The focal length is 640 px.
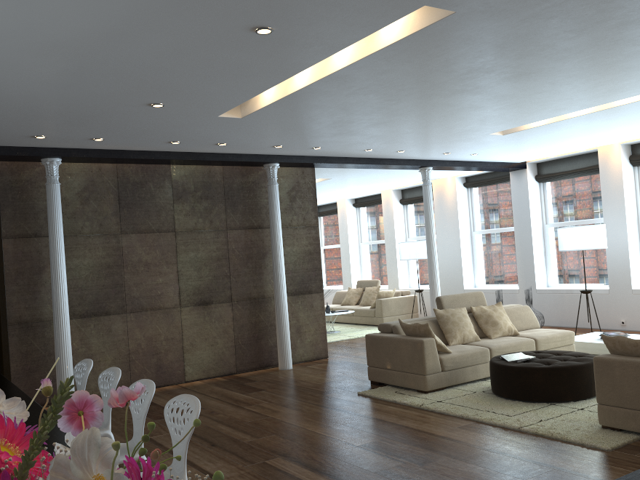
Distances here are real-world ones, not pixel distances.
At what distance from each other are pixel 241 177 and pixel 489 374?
14.1ft

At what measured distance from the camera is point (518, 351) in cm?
754

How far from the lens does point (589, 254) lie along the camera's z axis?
37.1ft

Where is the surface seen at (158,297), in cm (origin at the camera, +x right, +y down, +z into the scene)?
(-209, 74, 836)

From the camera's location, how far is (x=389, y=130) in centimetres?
781

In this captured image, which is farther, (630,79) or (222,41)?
(630,79)

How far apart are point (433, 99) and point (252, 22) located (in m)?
2.83

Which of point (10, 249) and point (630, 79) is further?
point (10, 249)

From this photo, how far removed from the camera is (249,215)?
9165 millimetres

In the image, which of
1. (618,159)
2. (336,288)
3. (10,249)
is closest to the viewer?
(10,249)

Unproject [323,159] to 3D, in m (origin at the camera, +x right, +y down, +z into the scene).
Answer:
(0.05, -1.17, 9.41)

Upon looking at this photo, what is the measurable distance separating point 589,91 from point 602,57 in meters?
1.23

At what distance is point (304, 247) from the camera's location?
9637mm

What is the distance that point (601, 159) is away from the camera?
35.0 ft

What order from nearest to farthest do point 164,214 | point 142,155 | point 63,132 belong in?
point 63,132, point 142,155, point 164,214

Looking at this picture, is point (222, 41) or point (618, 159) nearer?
point (222, 41)

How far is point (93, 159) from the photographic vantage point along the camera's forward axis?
7728mm

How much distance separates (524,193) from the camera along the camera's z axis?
1196 centimetres

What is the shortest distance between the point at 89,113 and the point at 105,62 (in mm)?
1542

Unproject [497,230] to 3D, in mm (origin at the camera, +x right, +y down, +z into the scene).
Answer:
(3557, -181, 12949)

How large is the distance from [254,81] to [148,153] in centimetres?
312

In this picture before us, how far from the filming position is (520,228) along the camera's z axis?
12081 mm

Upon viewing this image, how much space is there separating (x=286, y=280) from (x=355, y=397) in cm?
289
